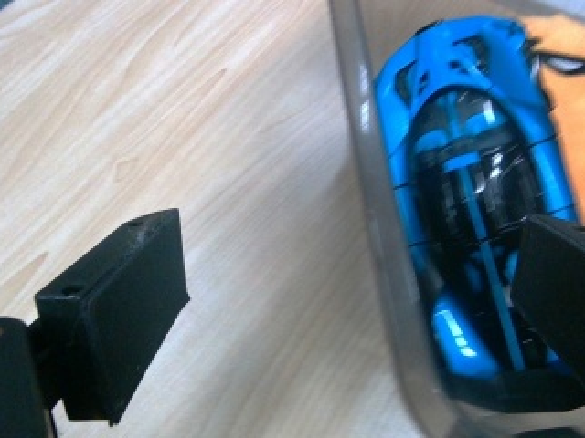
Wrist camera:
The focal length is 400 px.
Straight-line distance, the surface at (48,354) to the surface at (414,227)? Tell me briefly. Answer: ~12.7 cm
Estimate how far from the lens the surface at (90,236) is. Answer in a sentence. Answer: I'd estimate 26.6 cm.
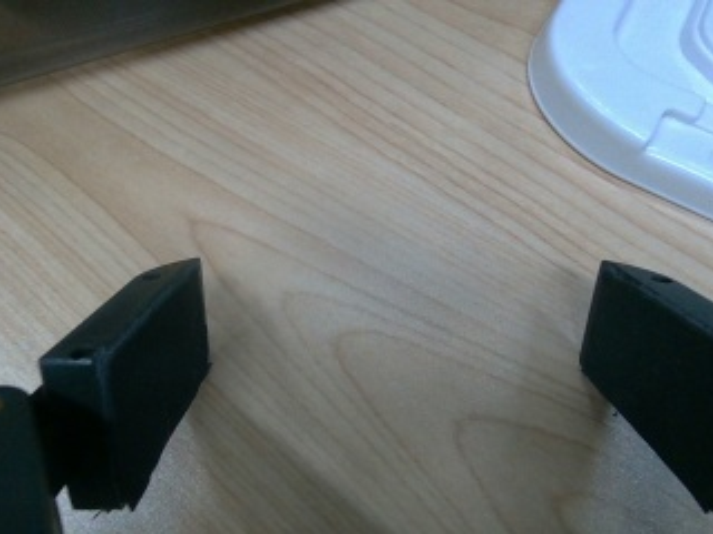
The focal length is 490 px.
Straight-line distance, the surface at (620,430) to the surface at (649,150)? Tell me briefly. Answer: ~6.6 cm
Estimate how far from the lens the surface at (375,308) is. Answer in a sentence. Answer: I'd estimate 10.7 cm.
